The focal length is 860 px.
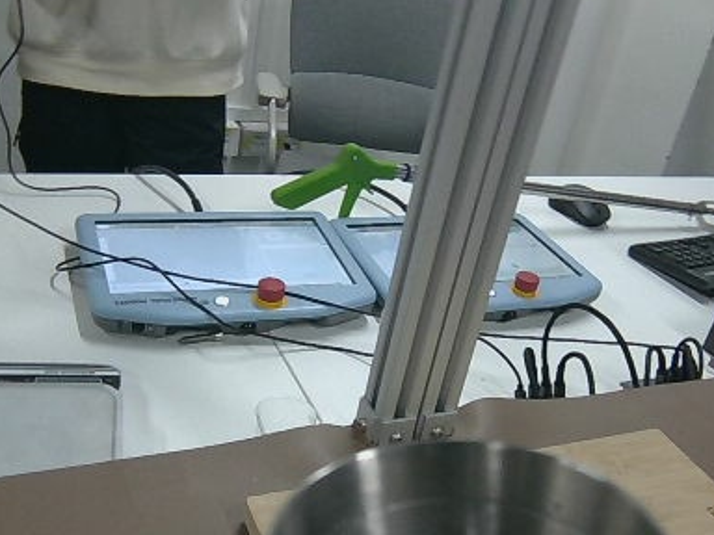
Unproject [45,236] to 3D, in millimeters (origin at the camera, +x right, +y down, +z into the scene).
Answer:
(-353, -34, 996)

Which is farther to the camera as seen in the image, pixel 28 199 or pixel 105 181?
pixel 105 181

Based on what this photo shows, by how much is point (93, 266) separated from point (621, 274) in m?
0.694

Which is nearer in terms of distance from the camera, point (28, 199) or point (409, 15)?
point (28, 199)

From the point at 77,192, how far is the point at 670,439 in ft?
2.578

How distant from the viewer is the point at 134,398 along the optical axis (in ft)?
2.511

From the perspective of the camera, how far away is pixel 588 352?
3.168 ft

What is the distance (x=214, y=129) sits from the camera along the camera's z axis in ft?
4.774

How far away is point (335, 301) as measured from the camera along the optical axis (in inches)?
36.00

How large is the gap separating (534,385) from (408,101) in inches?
60.87

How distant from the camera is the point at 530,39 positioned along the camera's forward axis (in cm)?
48.4

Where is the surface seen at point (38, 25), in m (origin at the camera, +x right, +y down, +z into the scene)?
(-0.469, -0.356, 1.316)

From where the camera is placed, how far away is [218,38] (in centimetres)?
138.0

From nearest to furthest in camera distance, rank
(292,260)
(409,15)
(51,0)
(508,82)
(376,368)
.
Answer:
(508,82)
(376,368)
(292,260)
(51,0)
(409,15)

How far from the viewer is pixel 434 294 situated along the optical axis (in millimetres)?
545

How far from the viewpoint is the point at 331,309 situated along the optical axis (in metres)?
0.904

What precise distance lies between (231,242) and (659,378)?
1.606ft

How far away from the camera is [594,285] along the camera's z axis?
3.462ft

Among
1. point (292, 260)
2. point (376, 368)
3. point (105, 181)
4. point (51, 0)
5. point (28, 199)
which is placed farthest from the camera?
point (51, 0)

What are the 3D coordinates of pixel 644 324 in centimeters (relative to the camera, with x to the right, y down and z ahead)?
(35.5, 7.0, 105.8)

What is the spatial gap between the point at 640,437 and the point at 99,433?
0.410m

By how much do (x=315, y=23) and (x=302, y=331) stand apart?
1.431 meters

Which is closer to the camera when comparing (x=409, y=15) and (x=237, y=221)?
(x=237, y=221)
